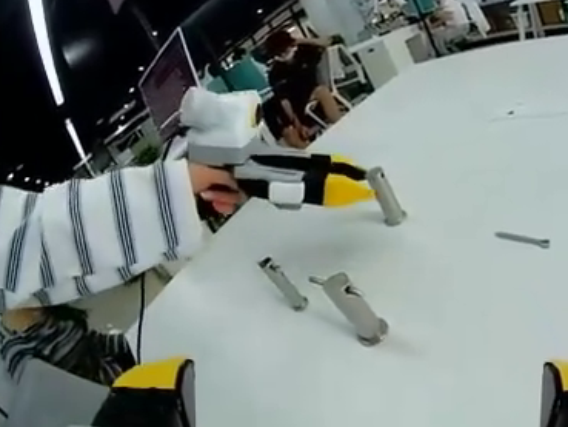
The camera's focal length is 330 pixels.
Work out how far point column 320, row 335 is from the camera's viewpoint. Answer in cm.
About 27.2 cm.
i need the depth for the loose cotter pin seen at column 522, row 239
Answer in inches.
About 8.5 in.
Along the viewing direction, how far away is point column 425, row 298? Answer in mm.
About 238 mm.
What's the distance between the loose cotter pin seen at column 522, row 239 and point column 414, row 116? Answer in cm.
About 42.4 cm.
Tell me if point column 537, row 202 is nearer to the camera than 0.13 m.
No.
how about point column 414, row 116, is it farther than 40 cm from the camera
Yes.
